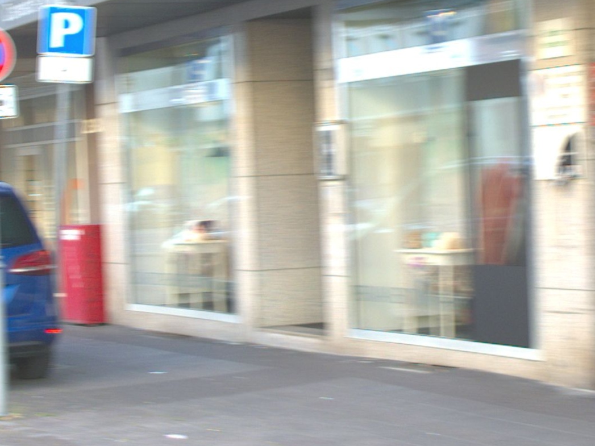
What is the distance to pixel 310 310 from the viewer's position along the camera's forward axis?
18102 millimetres

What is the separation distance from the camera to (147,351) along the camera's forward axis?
17709mm

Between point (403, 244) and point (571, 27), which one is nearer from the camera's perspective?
point (571, 27)

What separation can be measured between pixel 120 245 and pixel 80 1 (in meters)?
5.36

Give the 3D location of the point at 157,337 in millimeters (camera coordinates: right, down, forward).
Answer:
(-1373, 1113, 19011)

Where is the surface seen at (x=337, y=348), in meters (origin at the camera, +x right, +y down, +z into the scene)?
(0.34, 1.07, 16.69)

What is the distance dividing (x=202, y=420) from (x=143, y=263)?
8.08m

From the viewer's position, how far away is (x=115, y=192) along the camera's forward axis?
2199 centimetres

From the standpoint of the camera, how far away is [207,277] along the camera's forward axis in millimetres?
21080

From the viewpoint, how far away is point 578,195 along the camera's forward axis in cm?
1335

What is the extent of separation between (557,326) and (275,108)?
5.06 metres

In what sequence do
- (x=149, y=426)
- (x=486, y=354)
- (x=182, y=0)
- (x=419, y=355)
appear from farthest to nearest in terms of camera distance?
(x=182, y=0) → (x=419, y=355) → (x=486, y=354) → (x=149, y=426)

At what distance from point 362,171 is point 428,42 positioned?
49.4 inches

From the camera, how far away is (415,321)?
53.8ft

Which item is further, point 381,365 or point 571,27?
point 381,365

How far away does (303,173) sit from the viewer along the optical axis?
59.3 feet

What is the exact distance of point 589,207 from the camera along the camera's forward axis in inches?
518

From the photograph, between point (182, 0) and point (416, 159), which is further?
point (182, 0)

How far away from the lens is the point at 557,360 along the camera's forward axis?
1365 cm

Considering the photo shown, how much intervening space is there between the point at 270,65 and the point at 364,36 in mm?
1910

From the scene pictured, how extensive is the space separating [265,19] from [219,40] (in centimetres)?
221

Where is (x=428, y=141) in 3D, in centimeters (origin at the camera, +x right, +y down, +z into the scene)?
(110, -68, 1640)

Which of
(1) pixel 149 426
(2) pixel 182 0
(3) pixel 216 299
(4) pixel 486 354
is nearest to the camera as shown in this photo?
(1) pixel 149 426
